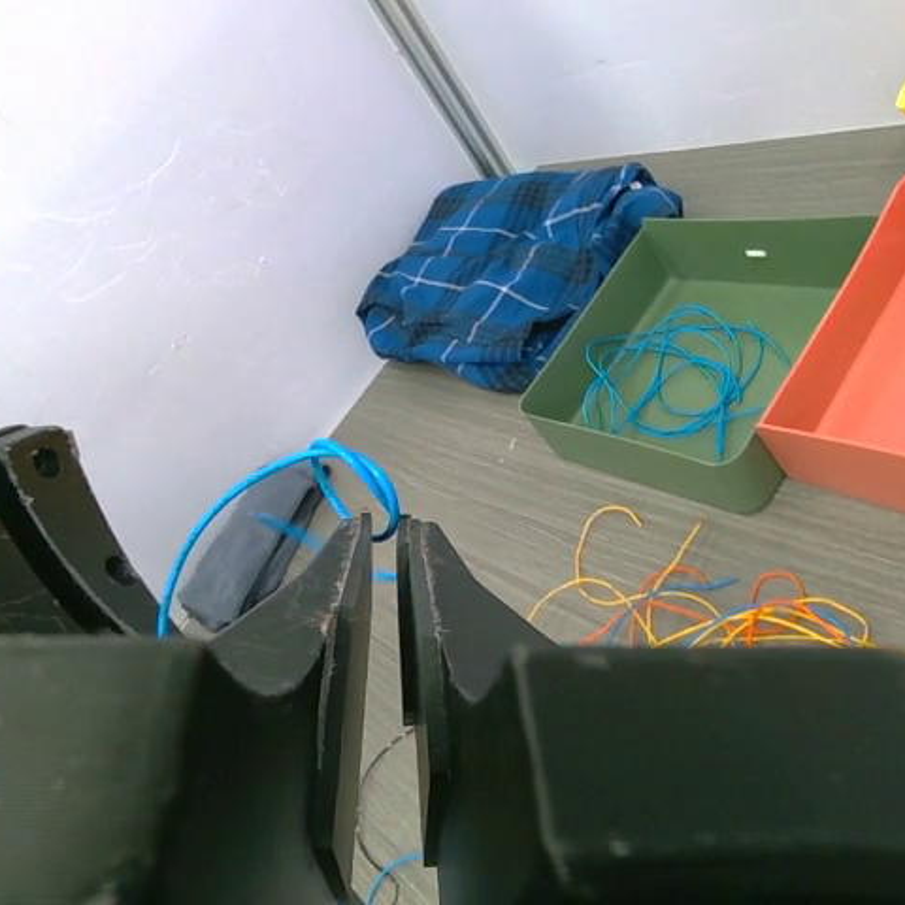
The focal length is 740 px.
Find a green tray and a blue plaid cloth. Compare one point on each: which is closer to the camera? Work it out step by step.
Green tray: pixel (768, 274), depth: about 55.2 cm
Blue plaid cloth: pixel (513, 253), depth: about 73.8 cm
Comparison: 55.2 < 73.8
Closer to the camera: green tray
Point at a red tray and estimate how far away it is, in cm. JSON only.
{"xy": [885, 413], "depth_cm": 43.9}
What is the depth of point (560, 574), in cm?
51.9
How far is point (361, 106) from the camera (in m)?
0.815
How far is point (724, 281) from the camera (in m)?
0.587
